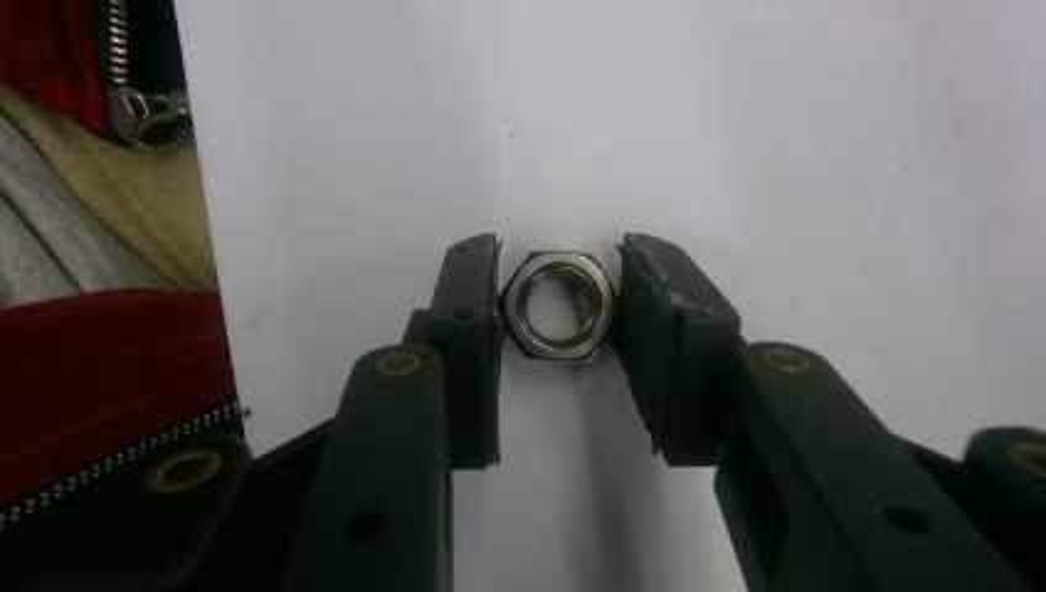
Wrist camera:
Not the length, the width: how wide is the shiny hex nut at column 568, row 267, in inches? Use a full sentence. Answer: The shiny hex nut at column 568, row 267 measures 0.7 inches across.
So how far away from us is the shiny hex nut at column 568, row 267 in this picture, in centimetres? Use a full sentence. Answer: The camera is separated from the shiny hex nut at column 568, row 267 by 8.9 centimetres.
